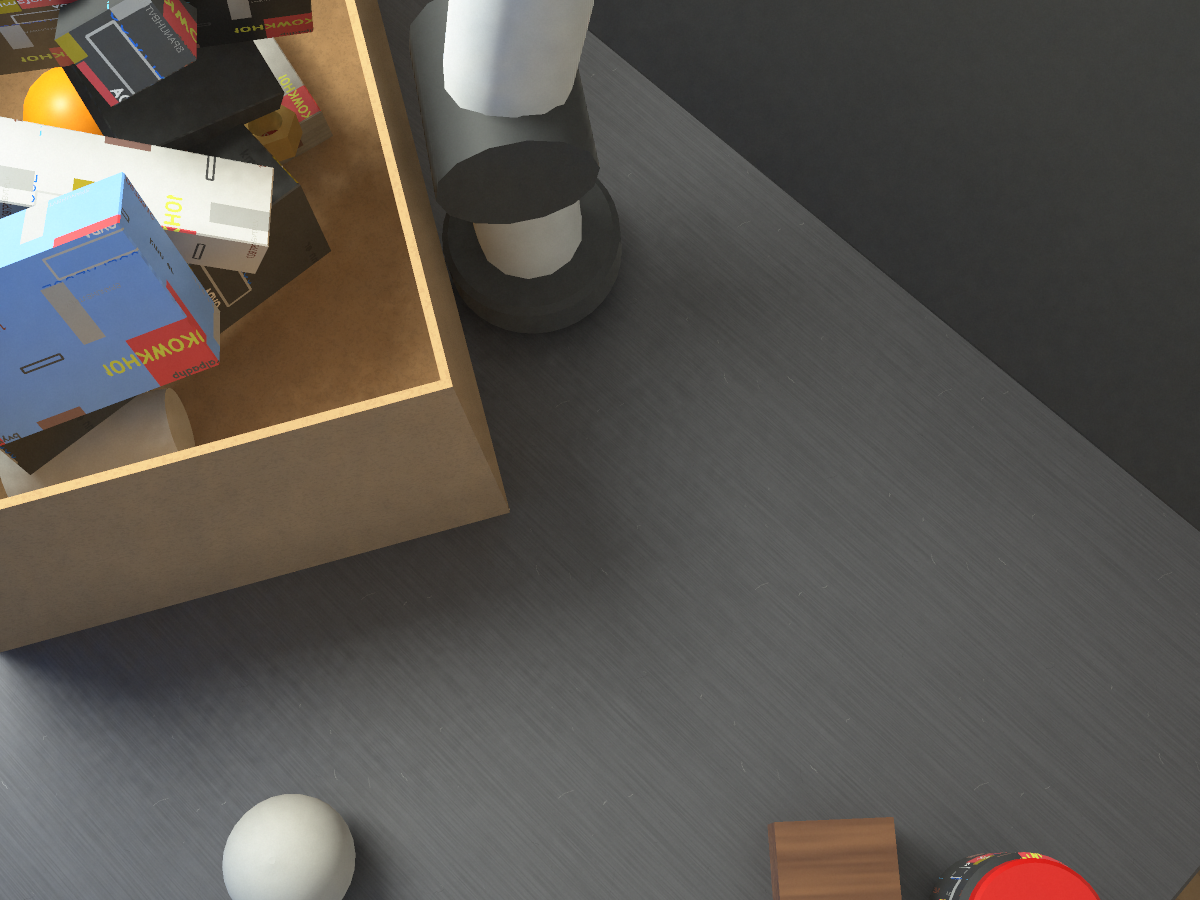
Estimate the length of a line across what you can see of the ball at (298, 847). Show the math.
True span ≈ 6.3 cm
Edge pixels: (225, 847), (353, 847)
Span in the image = 353 - 225 = 128 px
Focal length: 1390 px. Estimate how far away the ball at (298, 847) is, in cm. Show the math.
Depth = focal length · true span / span in the image = 1390 · 6.3 / 128 = 68.4 cm
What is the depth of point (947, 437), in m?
0.795
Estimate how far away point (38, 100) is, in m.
0.806
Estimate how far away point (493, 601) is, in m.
0.781
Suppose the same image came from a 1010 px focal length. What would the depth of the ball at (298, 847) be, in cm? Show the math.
Depth = focal length · true span / span in the image = 1010 · 6.3 / 128 = 49.7 cm
